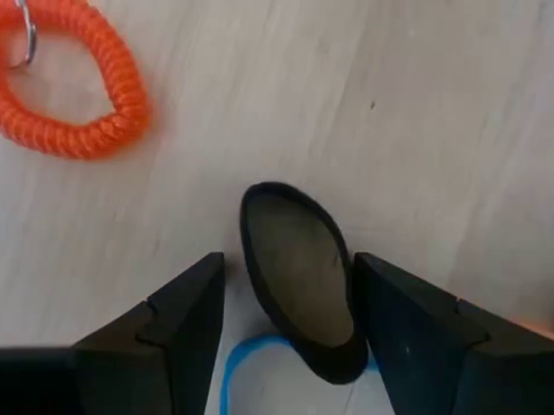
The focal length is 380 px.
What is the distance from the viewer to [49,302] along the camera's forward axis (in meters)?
0.107

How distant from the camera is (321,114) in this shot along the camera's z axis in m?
0.108

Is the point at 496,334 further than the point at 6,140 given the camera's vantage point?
No

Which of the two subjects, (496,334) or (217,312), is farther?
(217,312)

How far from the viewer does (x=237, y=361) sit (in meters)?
0.107

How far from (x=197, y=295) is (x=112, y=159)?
56 millimetres

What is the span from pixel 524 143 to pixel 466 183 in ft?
0.065

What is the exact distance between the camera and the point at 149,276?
0.107 meters

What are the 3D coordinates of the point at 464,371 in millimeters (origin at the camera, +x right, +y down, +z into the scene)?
(31, 27, 62)

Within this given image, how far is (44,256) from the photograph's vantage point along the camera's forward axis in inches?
4.19

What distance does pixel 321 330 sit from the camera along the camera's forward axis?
10.7 cm

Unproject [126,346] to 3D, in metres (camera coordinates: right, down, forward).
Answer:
(-0.023, 0.021, 0.055)

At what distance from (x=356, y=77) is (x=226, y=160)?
0.144 feet

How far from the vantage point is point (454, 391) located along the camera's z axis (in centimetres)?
6.5

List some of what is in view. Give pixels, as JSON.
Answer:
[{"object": "orange coil band", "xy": [53, 75]}, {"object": "blue band", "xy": [237, 353]}]

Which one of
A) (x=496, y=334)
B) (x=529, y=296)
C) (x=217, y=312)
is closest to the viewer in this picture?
(x=496, y=334)

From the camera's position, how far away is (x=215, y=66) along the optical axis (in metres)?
0.107

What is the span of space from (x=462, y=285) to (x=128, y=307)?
9.6 centimetres
